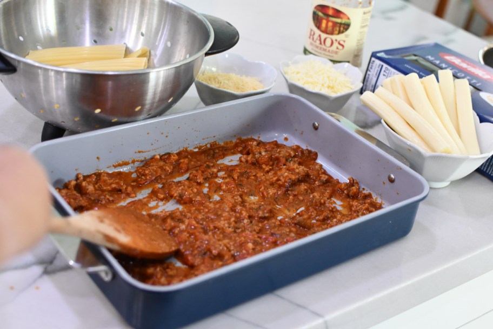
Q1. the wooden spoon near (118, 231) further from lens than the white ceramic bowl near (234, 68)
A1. No

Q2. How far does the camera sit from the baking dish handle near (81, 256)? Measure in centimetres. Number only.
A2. 76.1

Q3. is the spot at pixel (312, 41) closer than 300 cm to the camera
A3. Yes

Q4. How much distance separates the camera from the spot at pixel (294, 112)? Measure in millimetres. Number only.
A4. 1079

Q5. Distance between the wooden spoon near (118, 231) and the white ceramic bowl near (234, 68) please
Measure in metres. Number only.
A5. 0.468

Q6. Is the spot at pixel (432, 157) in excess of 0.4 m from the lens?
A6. Yes

